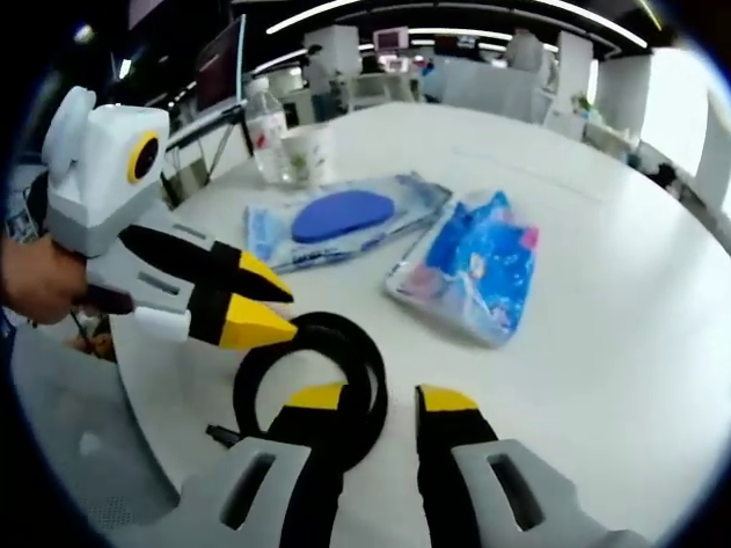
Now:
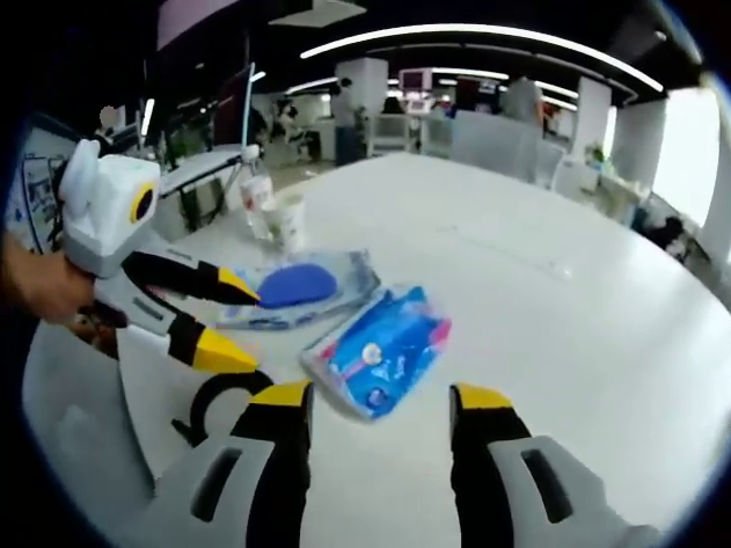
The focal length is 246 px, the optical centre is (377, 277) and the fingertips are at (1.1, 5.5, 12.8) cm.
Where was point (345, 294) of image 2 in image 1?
[412, 212]
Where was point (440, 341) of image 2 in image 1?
[533, 249]
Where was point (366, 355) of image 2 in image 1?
[473, 266]
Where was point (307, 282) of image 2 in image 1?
[356, 206]
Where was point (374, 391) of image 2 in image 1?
[493, 307]
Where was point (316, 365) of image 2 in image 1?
[410, 289]
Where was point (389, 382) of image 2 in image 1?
[506, 295]
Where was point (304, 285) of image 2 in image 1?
[353, 211]
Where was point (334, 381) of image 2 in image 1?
[437, 305]
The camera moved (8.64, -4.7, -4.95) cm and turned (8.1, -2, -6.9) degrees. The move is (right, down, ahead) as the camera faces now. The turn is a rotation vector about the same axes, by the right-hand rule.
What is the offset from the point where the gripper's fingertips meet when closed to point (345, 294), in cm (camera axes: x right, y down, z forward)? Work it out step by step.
Same point in image 1: (412, 212)
Lens distortion: small
Without the rotation = (412, 212) rotated by (-8.1, 2, 6.9) degrees = (425, 253)
Shift in x = 425 - 345 = 80 px
Pixels from centre = 425 - 377 = 48 px
Depth = (focal length × move right - pixels from centre × move ahead) / shift = (246 × 8.64 - 48 × (-4.95)) / 80 = (2125.44 - (-237.6)) / 80 = 2363.04 / 80 = 29.5 cm
Right of the camera = (x - centre x) × depth / focal length = (345 - 377) × 29.5 / 246 = -3.8 cm
Down from the camera = (y - centre y) × depth / focal length = (294 - 277) × 29.5 / 246 = 2.0 cm
From the fingertips = (right, down, depth) - fingertips = (-3.8, 2.0, 29.5) - (1.1, 5.5, 12.8) = (-4.9, -3.5, 16.7) cm
If I closed now, would that point be between the fingertips? no
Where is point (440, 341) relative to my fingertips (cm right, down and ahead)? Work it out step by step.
Same point in image 1: (533, 249)
Lens distortion: too large to triangulate
Depth by eye ≈ 23.6 cm
Right of the camera ≈ 6.4 cm
Down from the camera ≈ 6.4 cm
From the fingertips = (right, down, depth) - fingertips = (6.4, 6.4, 23.6) - (1.1, 5.5, 12.8) = (5.3, 0.9, 10.8) cm
If I closed now, would that point be between the fingertips? no
